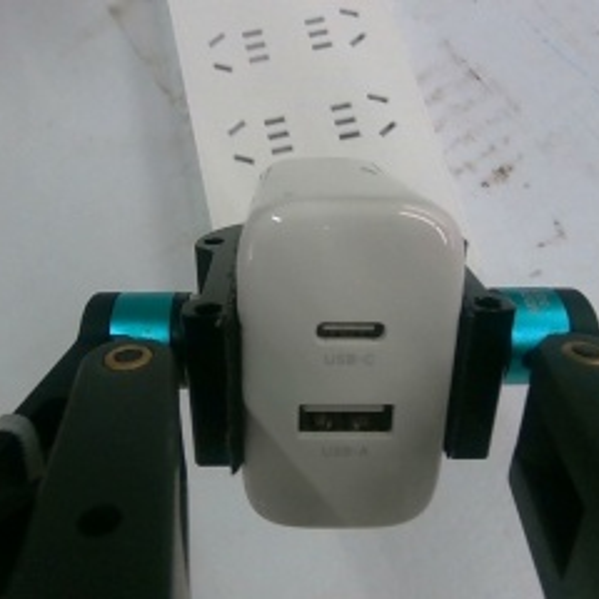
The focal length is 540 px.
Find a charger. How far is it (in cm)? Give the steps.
Pixel: (350, 265)
Endpoints: (243, 341), (455, 341)
Size in pixels = 455 - 243 = 212 px
Physical size: about 3.3 cm
Depth = focal length * physical size / size in pixels = 540 * 3.3 / 212 = 8.4 cm
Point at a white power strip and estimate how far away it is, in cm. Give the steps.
Pixel: (298, 78)
Endpoints: (190, 113), (422, 108)
Size in pixels = sqrt((422 - 190)^2 + (113 - 108)^2) = 232 px
Physical size: about 8.7 cm
Depth = focal length * physical size / size in pixels = 540 * 8.7 / 232 = 20.2 cm
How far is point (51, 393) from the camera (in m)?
0.078
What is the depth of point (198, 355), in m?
0.085
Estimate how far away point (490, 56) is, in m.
0.242
